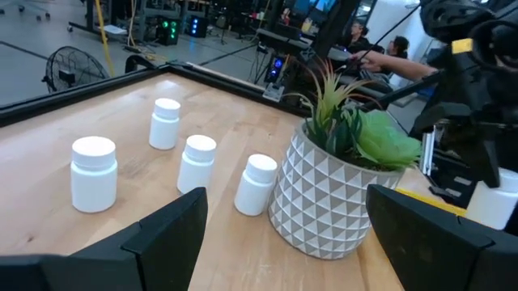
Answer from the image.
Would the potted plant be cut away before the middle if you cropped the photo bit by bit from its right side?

yes

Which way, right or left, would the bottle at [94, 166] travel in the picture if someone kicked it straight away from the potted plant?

left

